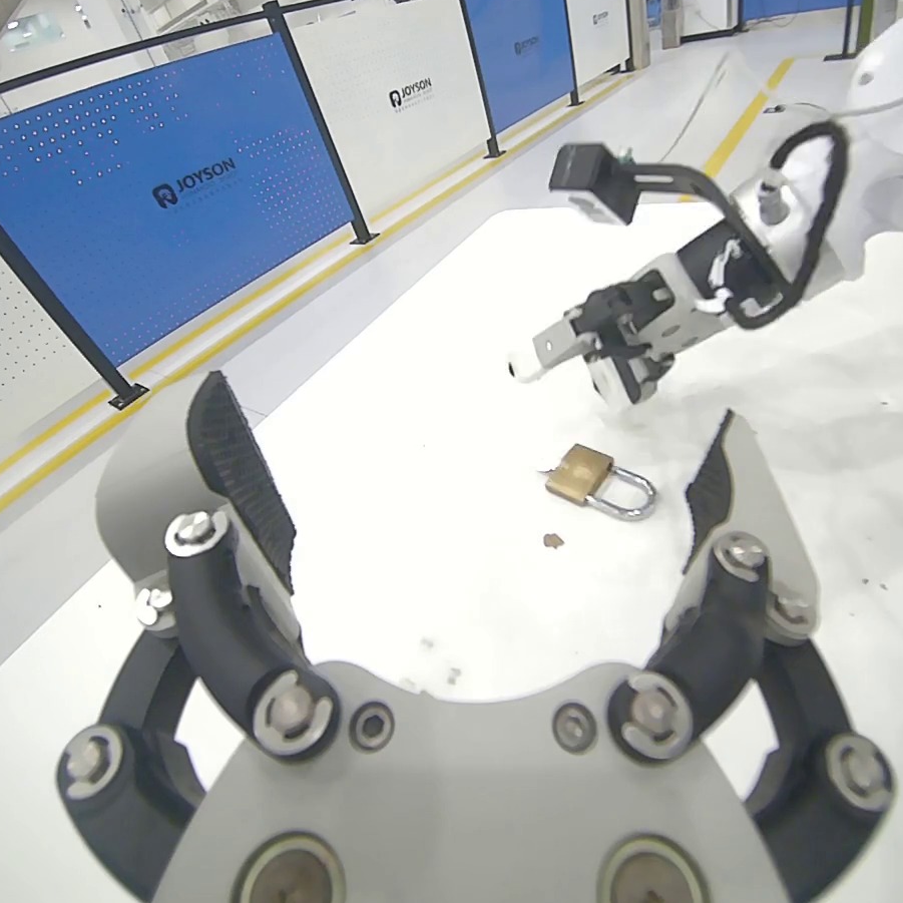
is the small brass padlock thinner than 2.1 centimetres across
Answer yes or no.
No
What is the depth value of the small brass padlock?
About 35.0 centimetres.
